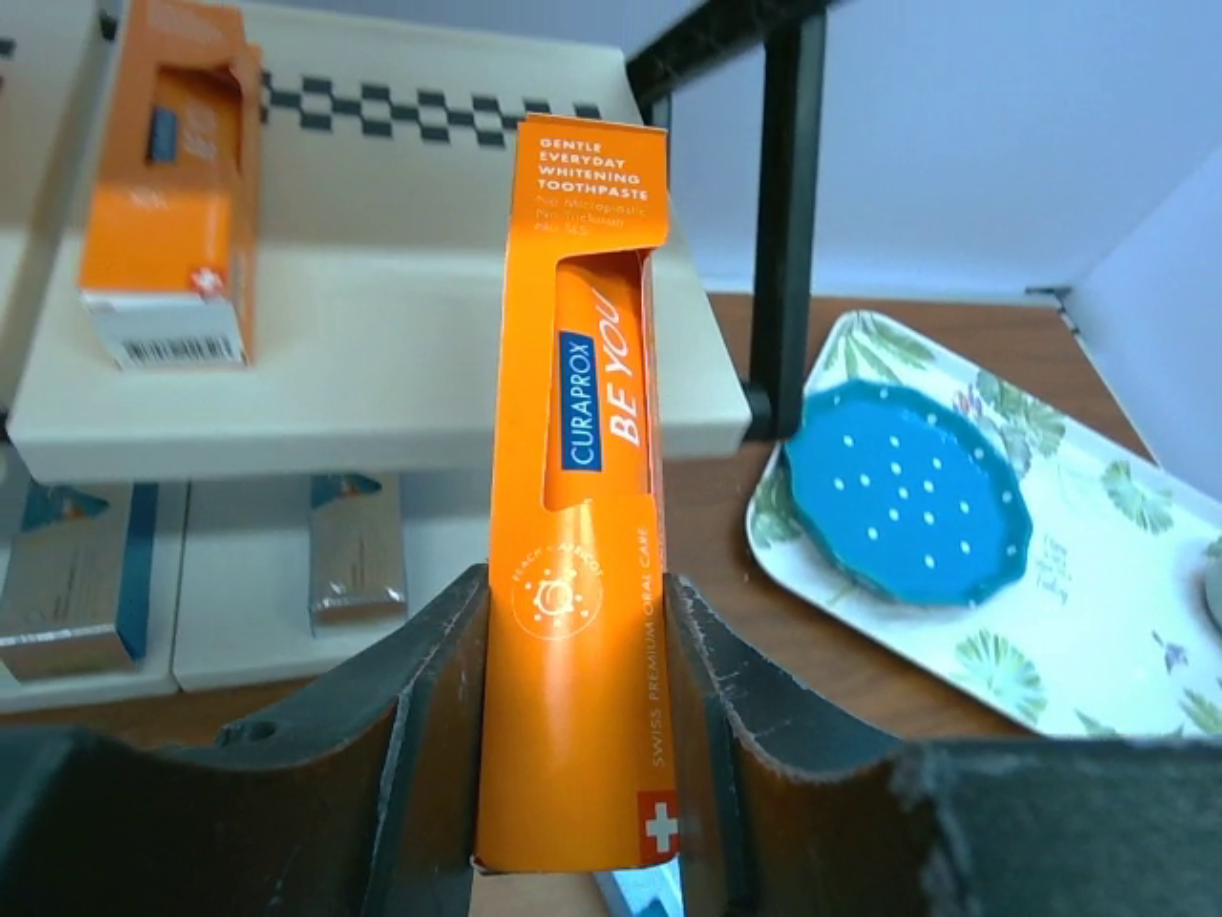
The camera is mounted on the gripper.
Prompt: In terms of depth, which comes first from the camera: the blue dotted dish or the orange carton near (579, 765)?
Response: orange carton

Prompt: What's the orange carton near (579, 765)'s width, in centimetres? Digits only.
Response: 3.1

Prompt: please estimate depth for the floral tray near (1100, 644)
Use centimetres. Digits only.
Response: 54.1

